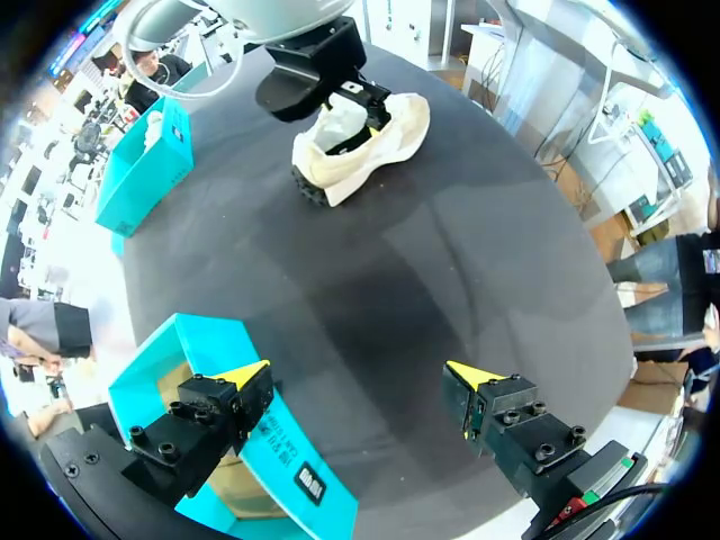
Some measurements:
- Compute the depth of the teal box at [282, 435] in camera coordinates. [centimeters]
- 25.0cm
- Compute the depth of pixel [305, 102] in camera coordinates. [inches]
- 6.6in
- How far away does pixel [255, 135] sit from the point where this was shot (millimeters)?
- 434mm
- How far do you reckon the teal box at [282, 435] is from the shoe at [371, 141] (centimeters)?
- 42.2cm
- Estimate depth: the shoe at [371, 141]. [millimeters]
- 302mm
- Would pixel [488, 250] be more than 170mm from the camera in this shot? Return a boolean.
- True
